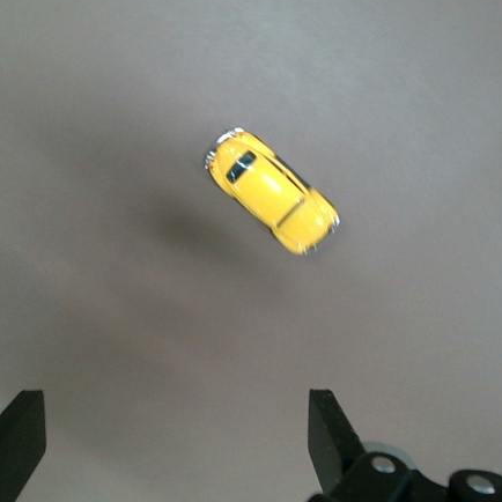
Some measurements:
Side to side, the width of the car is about 43 mm.
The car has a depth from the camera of 315 mm.
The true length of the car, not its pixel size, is 106 mm.
